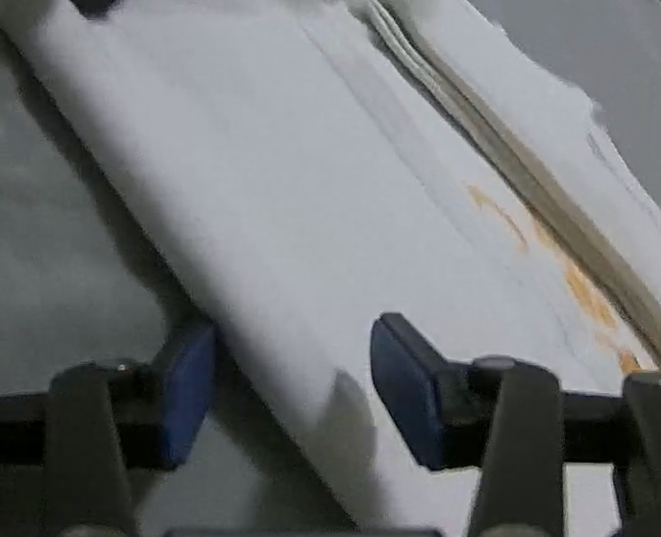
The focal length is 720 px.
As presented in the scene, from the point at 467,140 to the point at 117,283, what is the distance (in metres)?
0.189

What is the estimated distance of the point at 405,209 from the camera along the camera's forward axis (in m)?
0.231

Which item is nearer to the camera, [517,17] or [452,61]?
[452,61]

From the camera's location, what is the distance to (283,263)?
0.179 m

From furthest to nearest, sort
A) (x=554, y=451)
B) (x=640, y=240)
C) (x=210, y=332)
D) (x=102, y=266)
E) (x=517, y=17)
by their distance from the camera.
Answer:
(x=517, y=17) → (x=640, y=240) → (x=102, y=266) → (x=210, y=332) → (x=554, y=451)

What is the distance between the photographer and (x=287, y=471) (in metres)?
0.153

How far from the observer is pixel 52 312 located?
14.2 cm

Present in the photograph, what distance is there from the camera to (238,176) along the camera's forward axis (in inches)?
7.48

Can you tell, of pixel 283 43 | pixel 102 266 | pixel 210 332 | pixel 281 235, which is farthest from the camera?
pixel 283 43

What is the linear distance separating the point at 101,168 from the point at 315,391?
3.02 inches

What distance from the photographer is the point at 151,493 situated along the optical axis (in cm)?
13.2

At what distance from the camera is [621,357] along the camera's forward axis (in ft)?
0.863

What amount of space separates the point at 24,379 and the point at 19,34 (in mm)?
98

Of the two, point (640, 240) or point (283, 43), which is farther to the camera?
point (640, 240)

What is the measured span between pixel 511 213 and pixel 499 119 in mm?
45

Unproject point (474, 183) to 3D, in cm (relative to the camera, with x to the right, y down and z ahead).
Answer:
(5.8, -3.4, 28.1)

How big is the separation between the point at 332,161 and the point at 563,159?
0.153 m

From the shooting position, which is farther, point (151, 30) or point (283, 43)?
point (283, 43)

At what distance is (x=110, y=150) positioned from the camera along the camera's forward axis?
0.169m

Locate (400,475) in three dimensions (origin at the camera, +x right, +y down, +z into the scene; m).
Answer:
(0.015, 0.045, 0.149)

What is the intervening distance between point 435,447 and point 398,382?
2.1cm

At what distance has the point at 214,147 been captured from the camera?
0.625 ft

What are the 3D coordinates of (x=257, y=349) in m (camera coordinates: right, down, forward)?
(-0.016, 0.018, 0.156)
